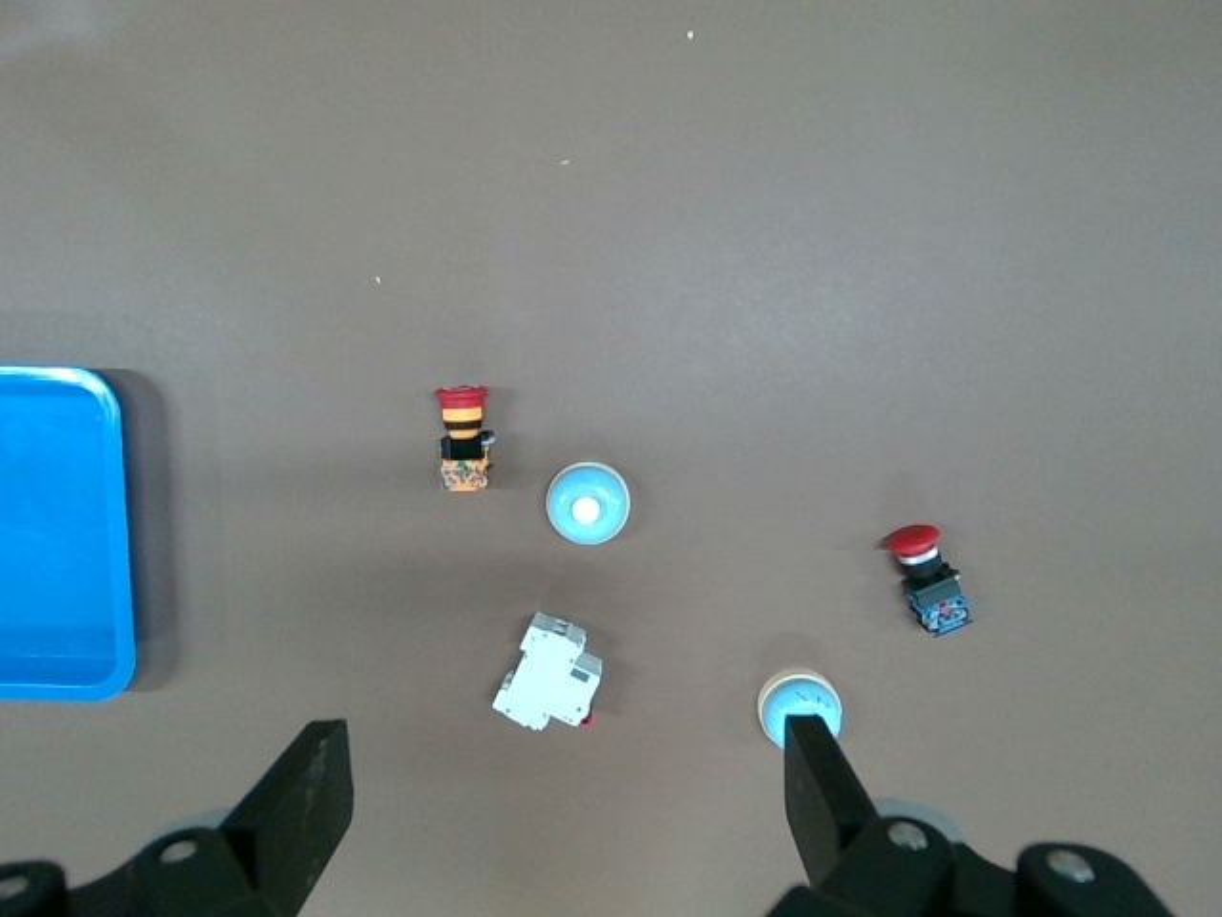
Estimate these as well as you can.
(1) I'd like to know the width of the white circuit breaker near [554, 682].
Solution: Approximately 61 mm.
